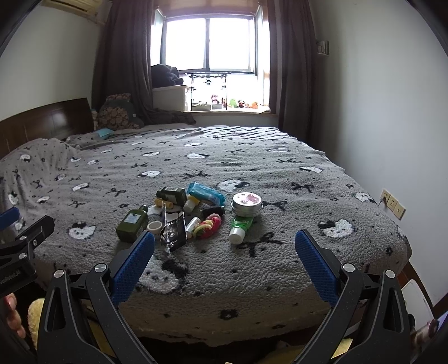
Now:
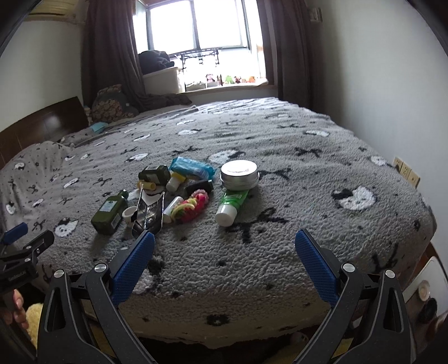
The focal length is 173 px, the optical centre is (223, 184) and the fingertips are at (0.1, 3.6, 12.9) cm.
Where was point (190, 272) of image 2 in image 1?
[210, 277]
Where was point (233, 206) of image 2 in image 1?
[243, 229]
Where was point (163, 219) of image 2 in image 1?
[186, 235]
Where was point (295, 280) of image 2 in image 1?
[287, 284]
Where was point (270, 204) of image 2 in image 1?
[269, 230]
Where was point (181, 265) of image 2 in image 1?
[202, 271]
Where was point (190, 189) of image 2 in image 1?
[206, 212]
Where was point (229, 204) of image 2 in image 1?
[239, 228]
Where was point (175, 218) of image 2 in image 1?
[196, 235]
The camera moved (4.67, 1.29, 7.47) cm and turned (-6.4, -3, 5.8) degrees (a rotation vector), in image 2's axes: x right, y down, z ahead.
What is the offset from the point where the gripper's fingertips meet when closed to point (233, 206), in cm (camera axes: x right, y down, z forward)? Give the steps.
Match in image 1: (243, 229)
Lens distortion: small
With the camera's turn undone = (243, 229) rotated by (6.4, 3, -5.8) degrees = (255, 207)
Disparity in x = 255 - 233 = 22 px
Pixels from centre = 255 - 223 = 32 px
Depth = (focal length * move right - pixels from centre * move ahead) / disparity = (173 * 4.67 - 32 * 7.47) / 22 = (807.91 - 239.04) / 22 = 568.87 / 22 = 25.9 cm
Right of the camera = (x - centre x) * depth / focal length = (233 - 223) * 25.9 / 173 = 1.5 cm
Down from the camera = (y - centre y) * depth / focal length = (206 - 184) * 25.9 / 173 = 3.3 cm
From the fingertips = (right, down, depth) - fingertips = (1.5, 3.3, 25.9) - (0.1, 3.6, 12.9) = (1.4, -0.3, 13.0) cm
Between the fingers? no
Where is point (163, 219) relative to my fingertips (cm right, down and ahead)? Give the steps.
Match in image 1: (186, 235)
Lens distortion: small
With the camera's turn undone = (186, 235) rotated by (6.4, 3, -5.8) degrees = (200, 217)
Disparity in x = 200 - 163 = 37 px
Pixels from centre = 200 - 223 = -23 px
Depth = (focal length * move right - pixels from centre * move ahead) / disparity = (173 * 4.67 - (-23) * 7.47) / 37 = (807.91 - (-171.81)) / 37 = 979.72 / 37 = 26.5 cm
Right of the camera ~ -9.8 cm
Down from the camera ~ 5.7 cm
From the fingertips = (right, down, depth) - fingertips = (-9.8, 5.7, 26.5) - (0.1, 3.6, 12.9) = (-9.9, 2.1, 13.6) cm
Between the fingers? no
